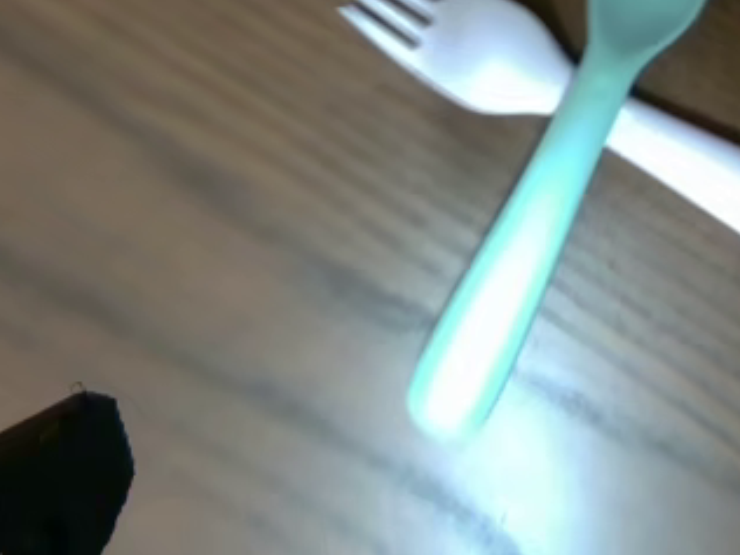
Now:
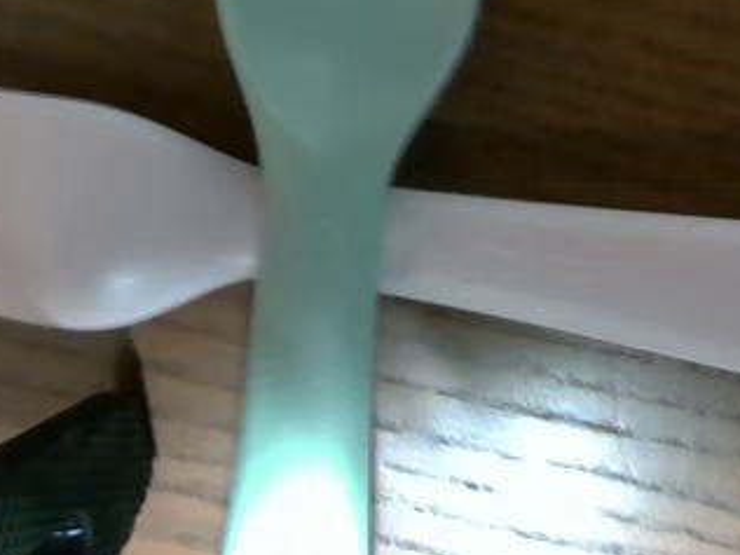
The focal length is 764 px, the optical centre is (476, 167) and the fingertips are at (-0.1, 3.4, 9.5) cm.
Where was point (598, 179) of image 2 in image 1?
[728, 117]
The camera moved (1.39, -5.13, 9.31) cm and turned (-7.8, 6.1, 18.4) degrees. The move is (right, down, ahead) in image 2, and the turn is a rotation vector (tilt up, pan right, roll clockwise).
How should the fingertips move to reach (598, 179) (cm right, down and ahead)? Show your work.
Match in image 1: (728, 117)
Lens distortion: small
With the camera's turn undone = (728, 117) rotated by (7.8, -6.1, -18.4) degrees = (602, -49)
Shift in y = -49 - 179 = -228 px
Pixels from centre = -49 - 167 = -216 px
Depth = (focal length * move down - pixels from centre * move ahead) / shift = (764 * (-5.13) - (-216) * 9.31) / (-228) = (-3919.32 - (-2010.96)) / (-228) = -1908.36 / (-228) = 8.4 cm
Right of the camera = (x - centre x) * depth / focal length = (598 - 476) * 8.4 / 764 = 1.3 cm
Down from the camera = (y - centre y) * depth / focal length = (179 - 167) * 8.4 / 764 = 0.1 cm
Offset = (right, down, depth) - fingertips = (1.3, 0.1, 8.4) - (-0.1, 3.4, 9.5) = (1.4, -3.3, -1.1) cm
Between the fingers? no
